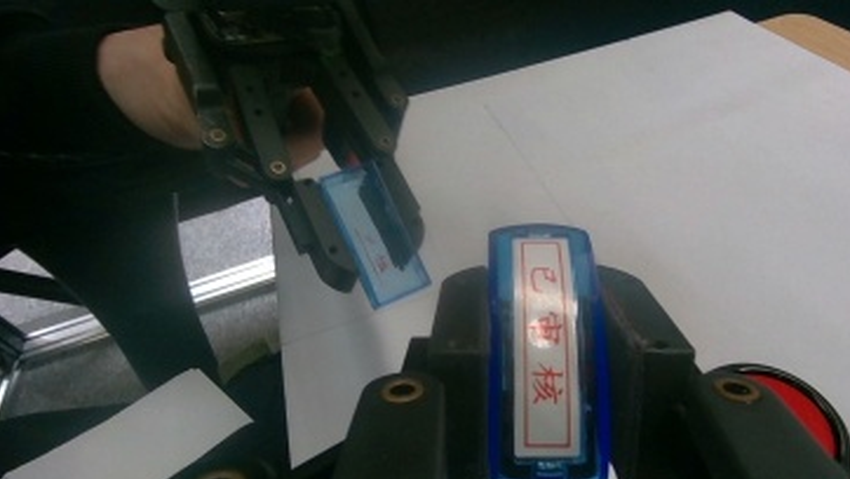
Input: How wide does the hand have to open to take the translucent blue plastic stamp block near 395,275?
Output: Approx. 21 millimeters.
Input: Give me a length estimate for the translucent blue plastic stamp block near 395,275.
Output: Approx. 51 millimeters.
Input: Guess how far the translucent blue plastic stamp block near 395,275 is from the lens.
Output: Approx. 186 millimeters.
